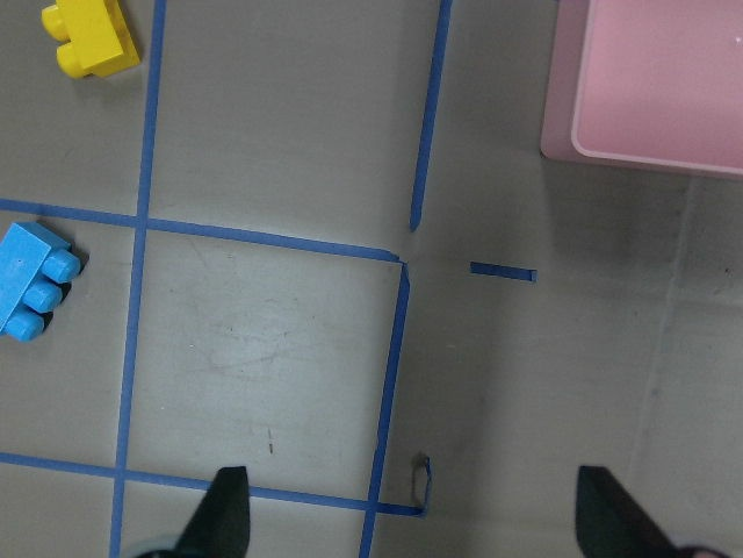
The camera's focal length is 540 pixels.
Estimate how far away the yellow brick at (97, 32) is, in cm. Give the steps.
Real size ≈ 6.0 cm
Edge pixels: (57, 47), (127, 22)
Apparent size = √((127 - 57)² + (47 - 22)²) = 74 px
Distance from the camera = focal length · real size / apparent size = 540 · 6.0 / 74 = 43.8 cm
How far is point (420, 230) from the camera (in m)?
0.482
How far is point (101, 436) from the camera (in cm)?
50.6
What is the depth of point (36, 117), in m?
0.471
